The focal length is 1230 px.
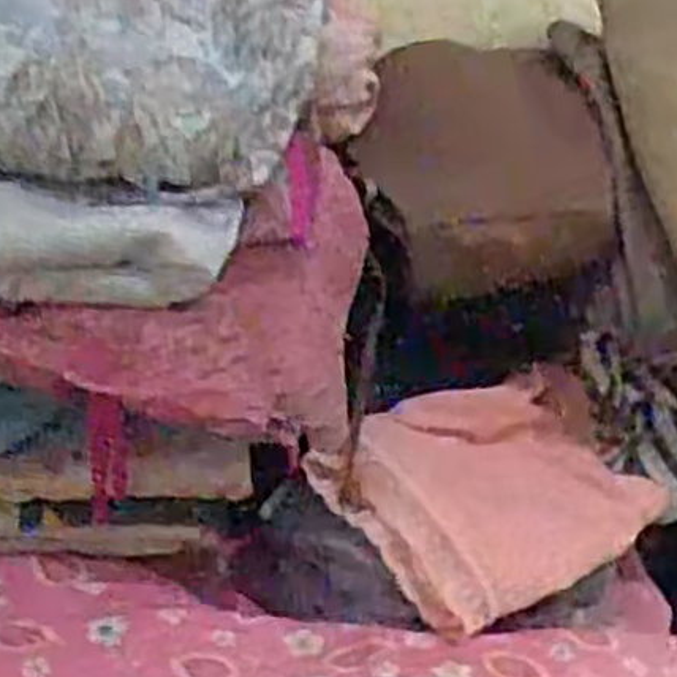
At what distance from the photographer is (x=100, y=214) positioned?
1.777ft

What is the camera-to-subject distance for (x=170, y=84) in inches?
21.17

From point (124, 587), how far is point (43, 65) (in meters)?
0.251

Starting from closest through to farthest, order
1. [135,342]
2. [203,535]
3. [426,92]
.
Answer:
1. [135,342]
2. [203,535]
3. [426,92]

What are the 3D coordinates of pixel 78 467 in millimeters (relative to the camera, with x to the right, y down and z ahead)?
(-125, 62, 582)

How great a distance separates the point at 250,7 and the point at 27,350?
0.220m

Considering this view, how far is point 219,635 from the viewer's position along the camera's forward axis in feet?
1.873

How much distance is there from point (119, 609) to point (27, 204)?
19.6 cm

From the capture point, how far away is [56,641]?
1.830 ft

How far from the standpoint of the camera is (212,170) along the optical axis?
53.9 centimetres

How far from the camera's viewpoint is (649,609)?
68.2cm

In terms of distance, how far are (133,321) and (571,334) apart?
242mm

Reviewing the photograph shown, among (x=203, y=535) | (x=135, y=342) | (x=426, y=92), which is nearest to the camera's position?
(x=135, y=342)

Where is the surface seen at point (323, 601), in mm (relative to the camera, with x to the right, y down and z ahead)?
(-7, 134, 619)

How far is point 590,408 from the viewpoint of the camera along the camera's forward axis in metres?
0.663

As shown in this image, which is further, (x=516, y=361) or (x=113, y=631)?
(x=516, y=361)

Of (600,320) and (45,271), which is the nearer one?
(45,271)

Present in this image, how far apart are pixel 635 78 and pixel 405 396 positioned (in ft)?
0.638

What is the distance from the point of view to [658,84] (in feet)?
2.051

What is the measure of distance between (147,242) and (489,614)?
0.770 feet

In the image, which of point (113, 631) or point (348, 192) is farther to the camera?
point (348, 192)

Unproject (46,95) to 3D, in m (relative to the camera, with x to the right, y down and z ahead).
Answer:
(-0.124, -0.103, 0.528)

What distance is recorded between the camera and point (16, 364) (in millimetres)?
526
